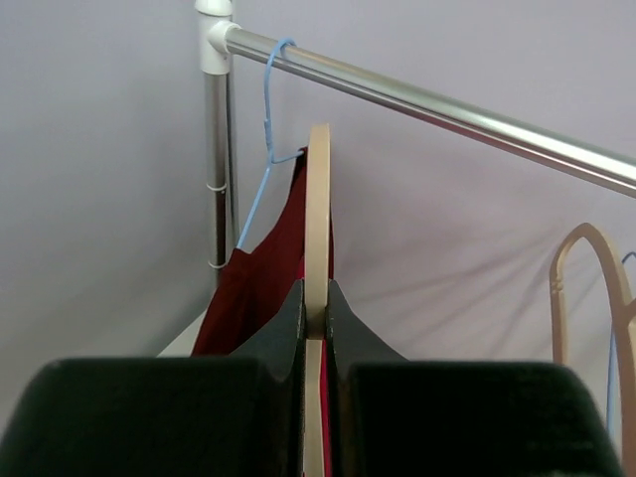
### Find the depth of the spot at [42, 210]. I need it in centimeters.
42.4

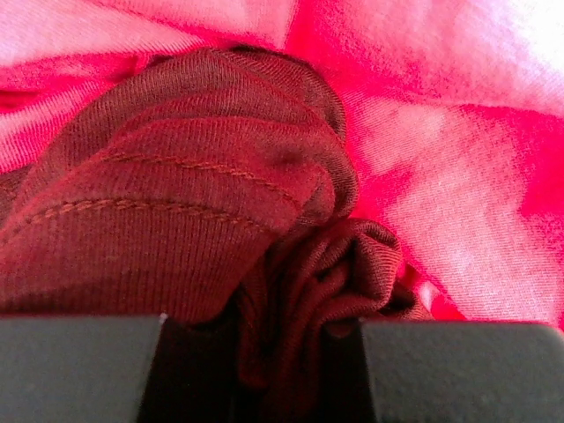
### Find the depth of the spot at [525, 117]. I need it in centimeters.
14.3

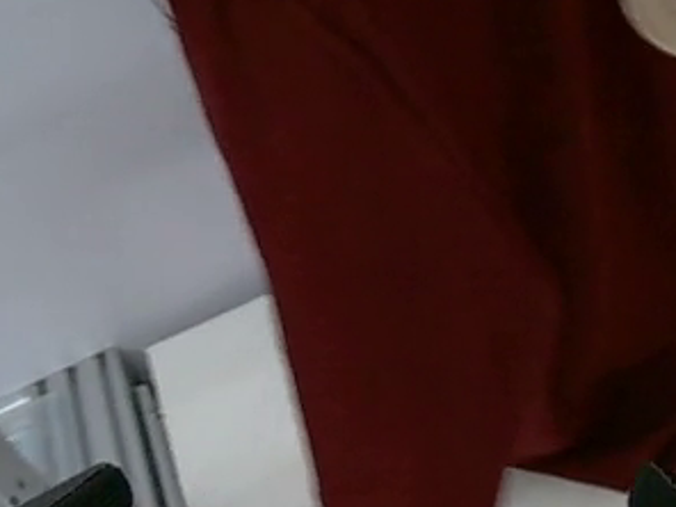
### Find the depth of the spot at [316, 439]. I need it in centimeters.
30.9

